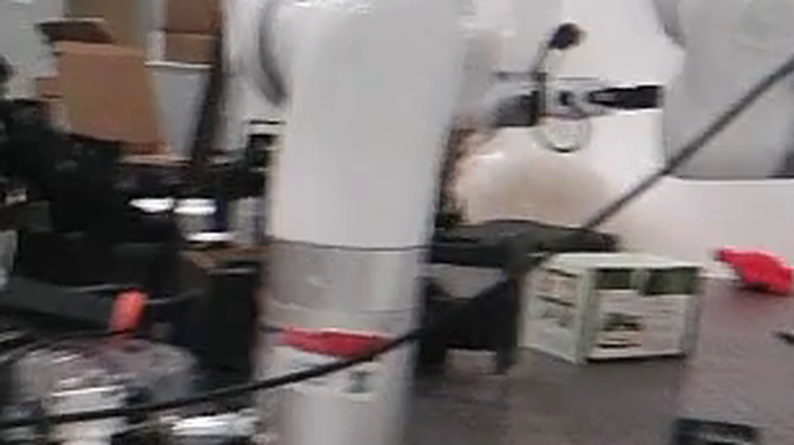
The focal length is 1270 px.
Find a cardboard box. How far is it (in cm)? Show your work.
Position in the image: (596, 303)
Edge pixels: (611, 254), (611, 358)
Span in pixels = 358 - 254 = 104 px
Physical span ≈ 10.2 cm
Depth = focal length · physical span / span in pixels = 1270 · 10.2 / 104 = 124.6 cm
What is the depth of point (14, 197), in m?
1.151
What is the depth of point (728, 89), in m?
0.816
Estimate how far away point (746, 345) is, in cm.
140.9
